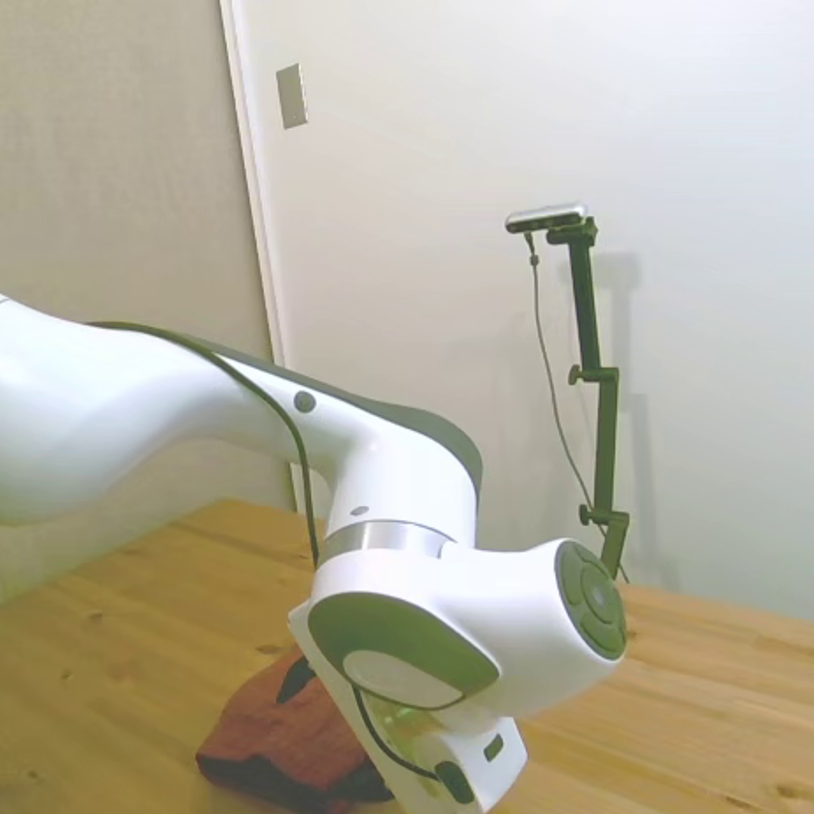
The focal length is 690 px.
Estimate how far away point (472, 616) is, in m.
0.369
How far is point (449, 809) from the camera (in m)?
0.485
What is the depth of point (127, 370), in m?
0.350
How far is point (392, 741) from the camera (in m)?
0.513
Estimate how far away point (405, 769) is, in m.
0.511
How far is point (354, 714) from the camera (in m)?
0.536
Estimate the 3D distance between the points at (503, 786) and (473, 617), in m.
0.178
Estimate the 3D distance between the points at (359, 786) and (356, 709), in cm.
8.5
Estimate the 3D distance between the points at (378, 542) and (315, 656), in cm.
21.0
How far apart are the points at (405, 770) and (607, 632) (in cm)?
22.1
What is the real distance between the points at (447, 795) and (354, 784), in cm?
12.3
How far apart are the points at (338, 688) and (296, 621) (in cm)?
6.1
